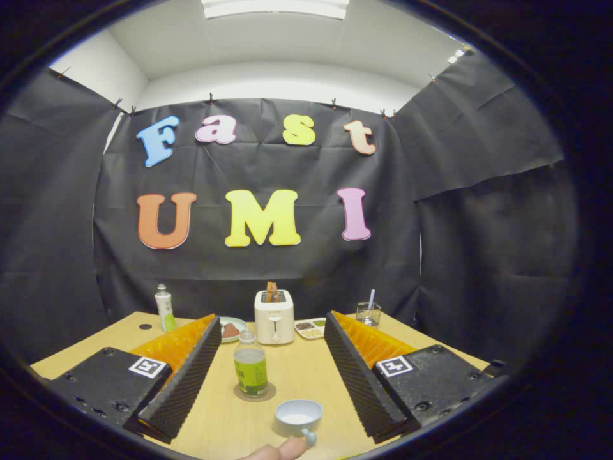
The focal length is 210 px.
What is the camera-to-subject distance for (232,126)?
0.949 metres

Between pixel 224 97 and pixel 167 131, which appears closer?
pixel 167 131

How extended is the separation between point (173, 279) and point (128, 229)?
1.202 ft

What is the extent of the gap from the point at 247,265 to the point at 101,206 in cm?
83.8

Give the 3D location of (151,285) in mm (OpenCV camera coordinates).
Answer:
(-700, 297, 709)

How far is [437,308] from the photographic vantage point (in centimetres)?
91.2

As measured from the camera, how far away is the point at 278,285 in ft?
2.928

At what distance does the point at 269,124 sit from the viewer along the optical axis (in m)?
1.004

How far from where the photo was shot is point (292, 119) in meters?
1.050

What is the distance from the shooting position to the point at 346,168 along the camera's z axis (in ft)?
3.546

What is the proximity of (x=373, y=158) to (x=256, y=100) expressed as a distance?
2.699 feet

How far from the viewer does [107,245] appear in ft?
2.027

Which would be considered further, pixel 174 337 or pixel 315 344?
pixel 315 344

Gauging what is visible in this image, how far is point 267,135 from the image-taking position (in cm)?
99.8

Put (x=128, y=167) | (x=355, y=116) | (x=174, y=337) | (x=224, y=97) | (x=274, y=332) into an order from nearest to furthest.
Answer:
(x=174, y=337) → (x=274, y=332) → (x=128, y=167) → (x=224, y=97) → (x=355, y=116)

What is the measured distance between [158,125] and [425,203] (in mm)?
1659

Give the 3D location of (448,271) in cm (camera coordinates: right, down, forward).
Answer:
(78.0, 24.5, 88.6)
